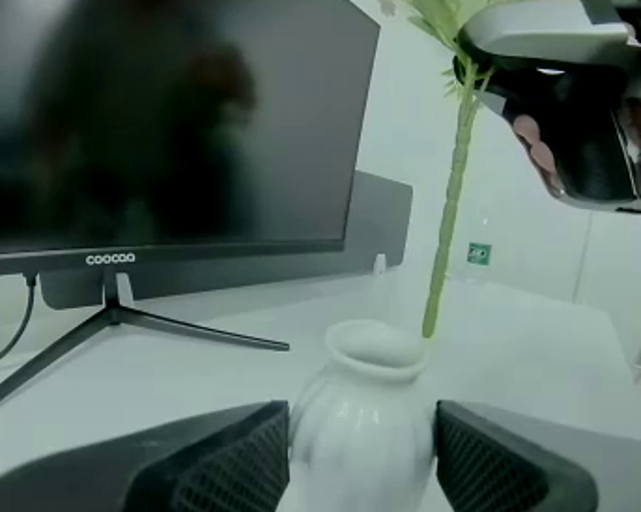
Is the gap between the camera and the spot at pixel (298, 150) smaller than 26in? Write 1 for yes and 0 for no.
1
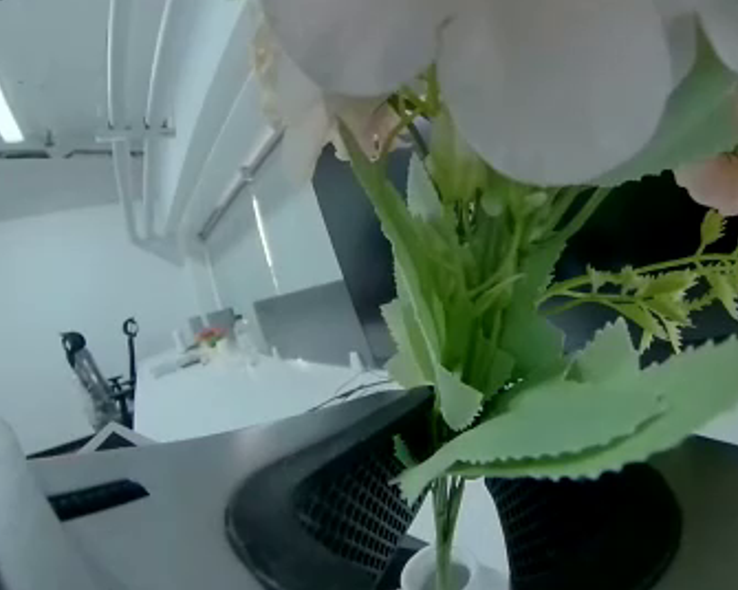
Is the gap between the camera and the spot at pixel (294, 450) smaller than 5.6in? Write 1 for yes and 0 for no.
1
